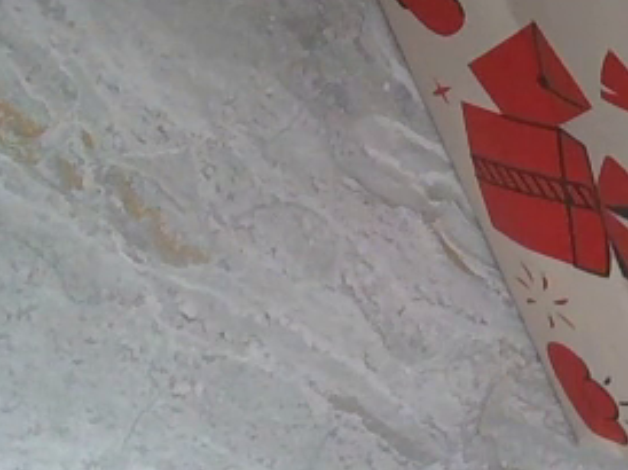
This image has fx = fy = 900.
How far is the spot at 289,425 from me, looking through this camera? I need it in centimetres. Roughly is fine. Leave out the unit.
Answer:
26
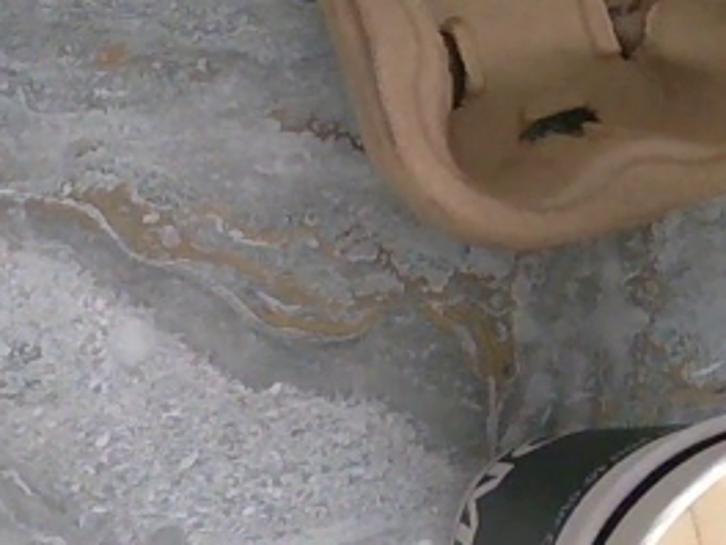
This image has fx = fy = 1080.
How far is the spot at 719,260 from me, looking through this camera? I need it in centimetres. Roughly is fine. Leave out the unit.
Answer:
31
